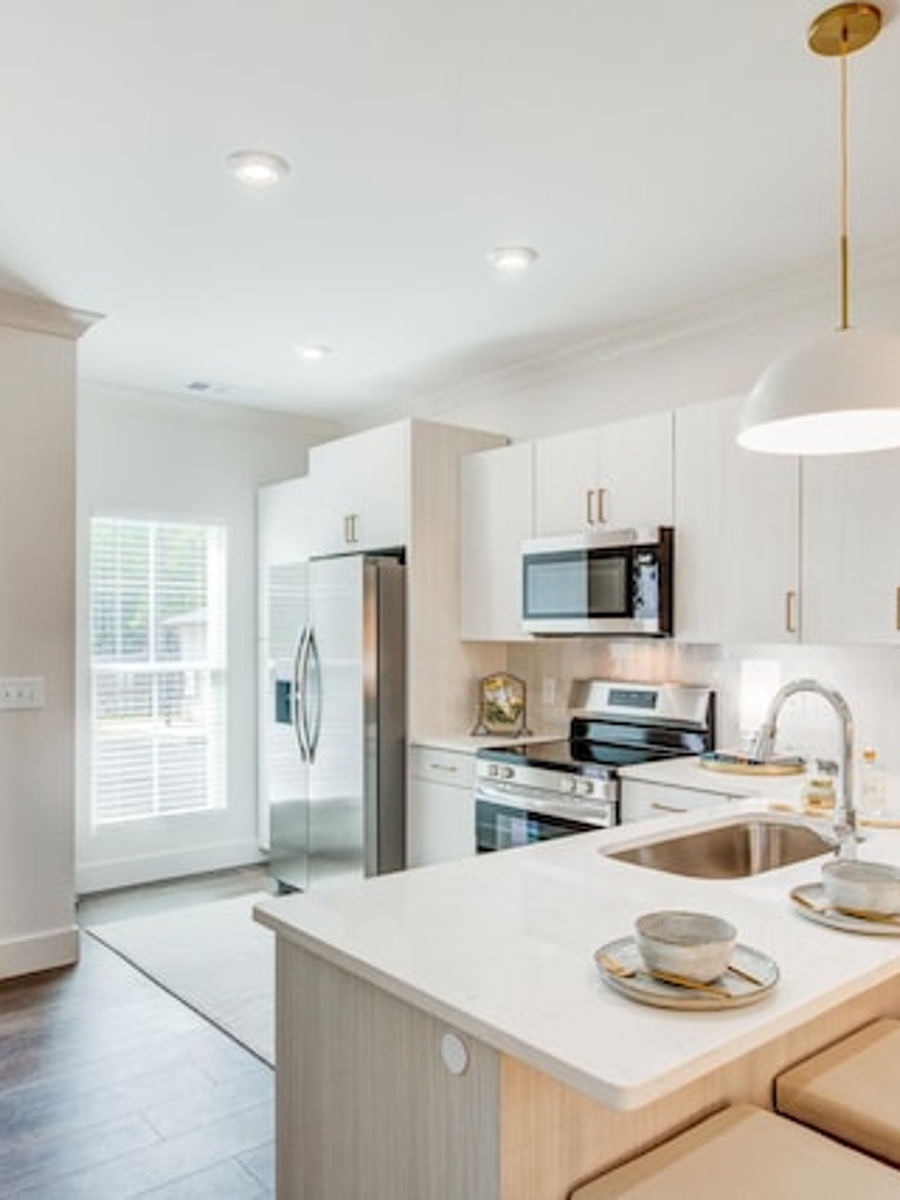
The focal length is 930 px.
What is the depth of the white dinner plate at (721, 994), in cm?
135.0
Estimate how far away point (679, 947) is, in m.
1.356
